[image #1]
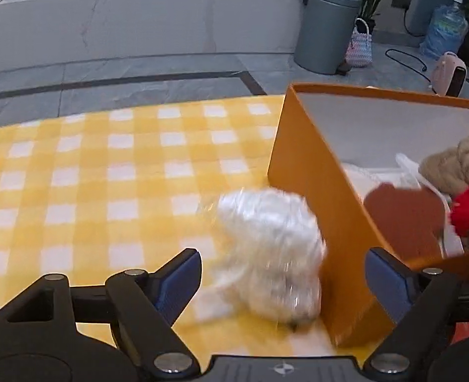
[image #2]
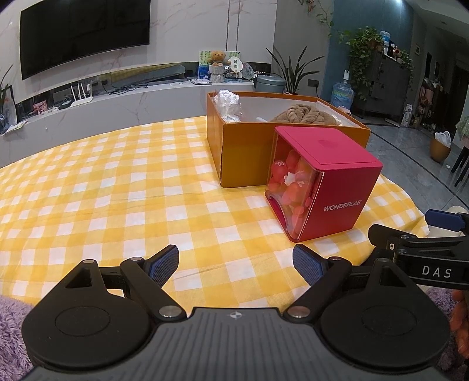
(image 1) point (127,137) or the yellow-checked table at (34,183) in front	yellow-checked table at (34,183)
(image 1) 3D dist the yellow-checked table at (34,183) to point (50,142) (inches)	2.7
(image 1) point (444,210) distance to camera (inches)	11.0
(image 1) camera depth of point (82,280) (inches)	10.9
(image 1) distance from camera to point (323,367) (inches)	2.4
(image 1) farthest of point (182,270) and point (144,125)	point (144,125)
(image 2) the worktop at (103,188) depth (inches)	13.4
